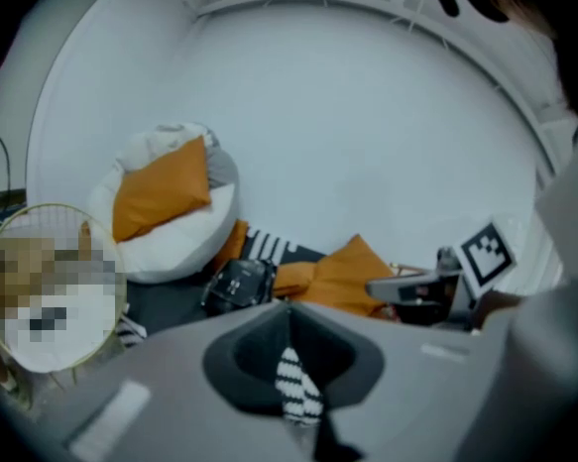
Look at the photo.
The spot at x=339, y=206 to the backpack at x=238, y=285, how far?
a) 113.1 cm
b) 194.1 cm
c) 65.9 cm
c)
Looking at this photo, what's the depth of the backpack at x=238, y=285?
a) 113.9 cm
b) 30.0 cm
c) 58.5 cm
c)
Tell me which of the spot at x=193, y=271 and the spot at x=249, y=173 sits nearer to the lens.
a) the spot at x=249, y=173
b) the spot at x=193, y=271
b)
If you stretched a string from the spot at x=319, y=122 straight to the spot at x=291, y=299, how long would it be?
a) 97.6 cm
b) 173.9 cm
a)
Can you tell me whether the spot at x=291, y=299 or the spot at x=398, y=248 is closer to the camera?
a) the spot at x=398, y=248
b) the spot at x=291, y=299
b)
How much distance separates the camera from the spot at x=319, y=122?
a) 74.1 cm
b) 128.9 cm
a)
